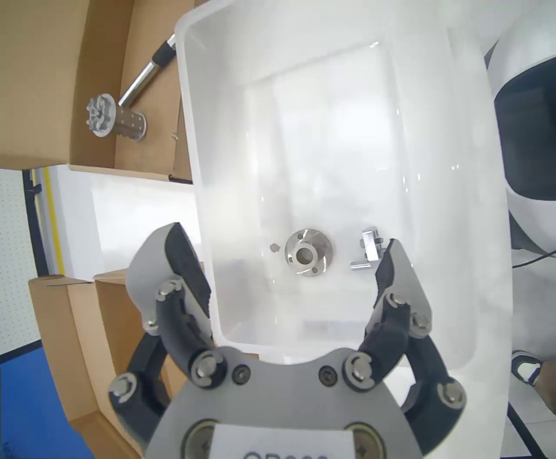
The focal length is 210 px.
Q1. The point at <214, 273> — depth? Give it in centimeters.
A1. The point at <214, 273> sits about 19.0 cm away.

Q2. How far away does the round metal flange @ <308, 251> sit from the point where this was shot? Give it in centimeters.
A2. Close to 23.0 cm.

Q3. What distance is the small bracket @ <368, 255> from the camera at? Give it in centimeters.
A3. 21.3 cm.

